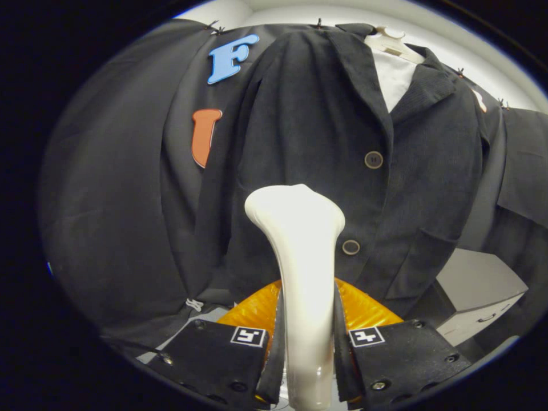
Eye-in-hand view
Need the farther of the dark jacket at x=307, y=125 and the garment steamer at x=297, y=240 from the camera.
The dark jacket
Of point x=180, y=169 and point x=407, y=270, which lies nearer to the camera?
Point x=407, y=270
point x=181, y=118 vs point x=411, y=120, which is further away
Point x=181, y=118
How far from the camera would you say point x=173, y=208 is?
83.6 centimeters
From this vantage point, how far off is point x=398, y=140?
17.9 centimeters
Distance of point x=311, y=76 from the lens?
18.3 centimeters
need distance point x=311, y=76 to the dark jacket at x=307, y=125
8.4 centimeters
